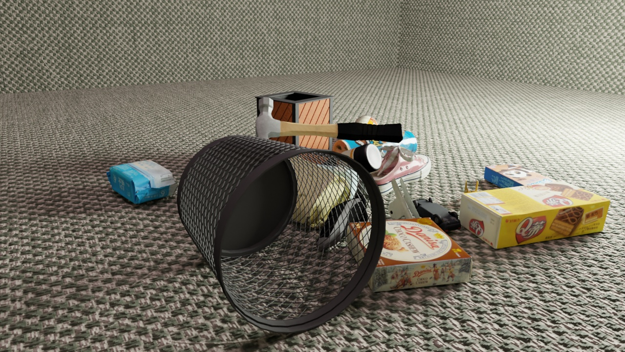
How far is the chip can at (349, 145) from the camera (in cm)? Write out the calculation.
Opposite edges: (332, 150), (416, 140)
Real size parallel to the image plane ≈ 21.6 cm
Apparent size = √((416 - 332)² + (150 - 140)²) = 85 px
Focal length ≈ 450 px
Distance = focal length × real size / apparent size = 450 × 21.6 / 85 = 114.4 cm
